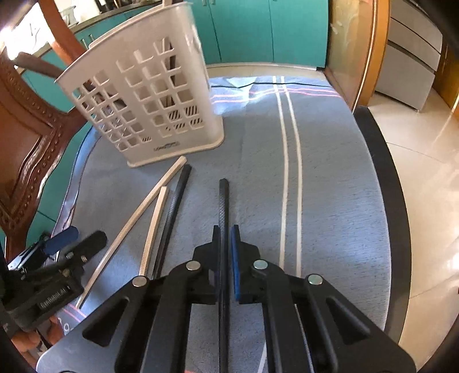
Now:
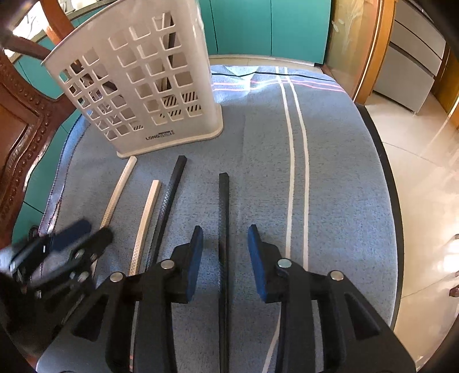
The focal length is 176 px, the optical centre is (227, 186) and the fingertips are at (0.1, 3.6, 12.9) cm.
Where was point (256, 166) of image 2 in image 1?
[254, 172]
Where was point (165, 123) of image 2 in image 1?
[171, 136]
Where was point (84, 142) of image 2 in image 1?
[96, 153]
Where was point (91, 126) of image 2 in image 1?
[103, 137]
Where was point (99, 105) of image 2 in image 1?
[111, 120]
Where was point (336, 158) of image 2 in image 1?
[330, 161]
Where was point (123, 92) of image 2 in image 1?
[132, 108]
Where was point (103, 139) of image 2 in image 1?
[114, 150]
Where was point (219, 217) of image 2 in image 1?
[220, 219]
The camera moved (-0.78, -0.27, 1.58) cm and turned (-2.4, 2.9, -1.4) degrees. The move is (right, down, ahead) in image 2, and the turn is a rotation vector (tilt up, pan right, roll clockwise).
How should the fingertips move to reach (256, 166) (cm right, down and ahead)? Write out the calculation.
In image 1: (254, 172)
Lens distortion: small
Without the rotation = (254, 172) rotated by (2.4, -2.9, 1.4) degrees = (245, 165)
Disparity in x = 245 - 256 = -11 px
Pixels from centre = 245 - 227 = 18 px
Depth = (focal length × move right - pixels from centre × move ahead) / disparity = (176 × (-0.78) - 18 × 1.58) / (-11) = (-137.28 - 28.44) / (-11) = -165.72 / (-11) = 15.1 cm
Right of the camera = (x - centre x) × depth / focal length = (256 - 227) × 15.1 / 176 = 2.5 cm
Down from the camera = (y - centre y) × depth / focal length = (166 - 186) × 15.1 / 176 = -1.7 cm
From the fingertips = (right, down, depth) - fingertips = (2.5, -1.7, 15.1) - (0.1, 3.6, 12.9) = (2.4, -5.3, 2.2) cm
If I closed now, would that point be between the fingertips? no
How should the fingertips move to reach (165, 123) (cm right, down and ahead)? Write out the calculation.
In image 1: (171, 136)
Lens distortion: small
Without the rotation = (171, 136) rotated by (2.4, -2.9, 1.4) degrees = (162, 125)
Disparity in x = 162 - 165 = -3 px, too small to triangulate
Depth ≈ 15.0 cm
Right of the camera ≈ -5.8 cm
Down from the camera ≈ -5.9 cm
From the fingertips = (right, down, depth) - fingertips = (-5.8, -5.9, 15.0) - (0.1, 3.6, 12.9) = (-5.9, -9.5, 2.1) cm
If I closed now, would that point be between the fingertips? no
